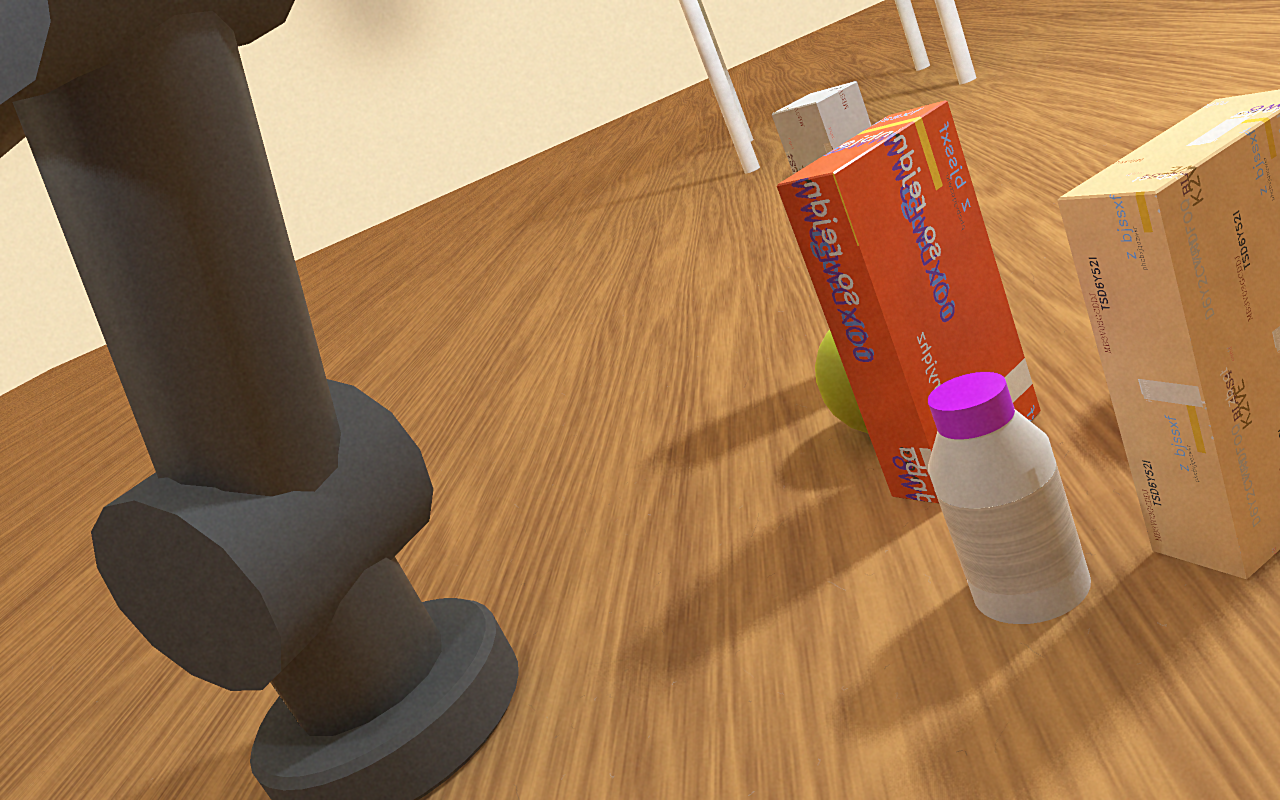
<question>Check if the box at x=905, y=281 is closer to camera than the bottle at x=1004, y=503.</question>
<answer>no</answer>
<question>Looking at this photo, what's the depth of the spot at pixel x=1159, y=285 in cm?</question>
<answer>32.1</answer>
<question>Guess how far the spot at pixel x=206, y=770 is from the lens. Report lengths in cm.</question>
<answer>54.8</answer>
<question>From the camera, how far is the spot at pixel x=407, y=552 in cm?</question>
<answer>72.2</answer>
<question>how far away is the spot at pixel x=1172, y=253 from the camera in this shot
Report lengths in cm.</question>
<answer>31.2</answer>
